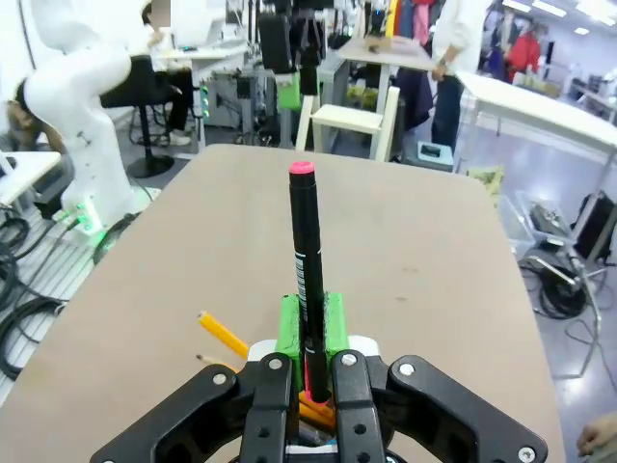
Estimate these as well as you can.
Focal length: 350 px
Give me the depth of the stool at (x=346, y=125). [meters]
1.43 m.
